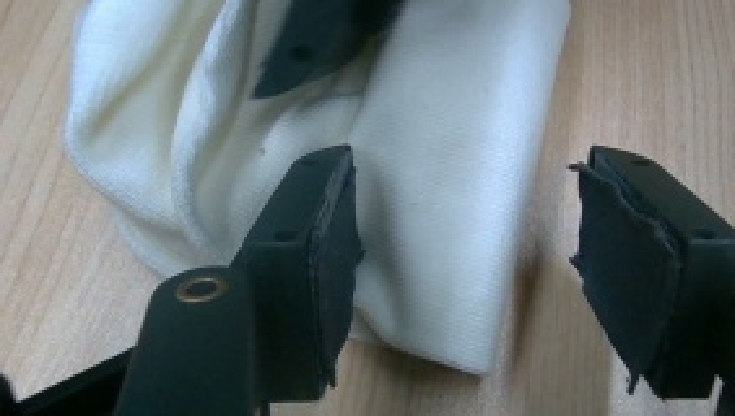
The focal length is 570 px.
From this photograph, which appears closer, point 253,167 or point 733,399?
point 733,399

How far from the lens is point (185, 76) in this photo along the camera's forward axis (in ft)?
0.30

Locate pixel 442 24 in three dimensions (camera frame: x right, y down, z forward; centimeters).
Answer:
(1.4, -3.3, 9.9)

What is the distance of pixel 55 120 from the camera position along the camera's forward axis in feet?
0.46

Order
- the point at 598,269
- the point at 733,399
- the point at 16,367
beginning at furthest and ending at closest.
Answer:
the point at 16,367 > the point at 598,269 > the point at 733,399

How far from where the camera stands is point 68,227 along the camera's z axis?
0.13m

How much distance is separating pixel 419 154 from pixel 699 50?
87 mm

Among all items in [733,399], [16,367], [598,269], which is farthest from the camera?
[16,367]

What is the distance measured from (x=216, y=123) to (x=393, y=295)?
0.04 metres

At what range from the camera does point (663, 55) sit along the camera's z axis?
130mm

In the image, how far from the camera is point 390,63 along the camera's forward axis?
0.316 ft

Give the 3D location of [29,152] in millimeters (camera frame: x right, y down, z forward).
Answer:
(-75, -13, 136)

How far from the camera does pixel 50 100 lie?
143 mm

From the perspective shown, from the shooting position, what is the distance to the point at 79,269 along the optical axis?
12.1 cm

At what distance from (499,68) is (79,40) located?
6.5 cm

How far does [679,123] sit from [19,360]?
144mm

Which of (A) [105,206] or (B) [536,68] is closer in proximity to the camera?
(B) [536,68]

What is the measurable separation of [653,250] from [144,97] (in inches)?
3.02

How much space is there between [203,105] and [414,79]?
1.33 inches

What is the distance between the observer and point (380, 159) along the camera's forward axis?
3.65 inches

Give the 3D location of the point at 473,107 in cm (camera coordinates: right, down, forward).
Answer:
(1.8, -1.7, 9.3)

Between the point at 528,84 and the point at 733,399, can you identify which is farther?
the point at 528,84

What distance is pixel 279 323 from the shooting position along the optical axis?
6.9 cm
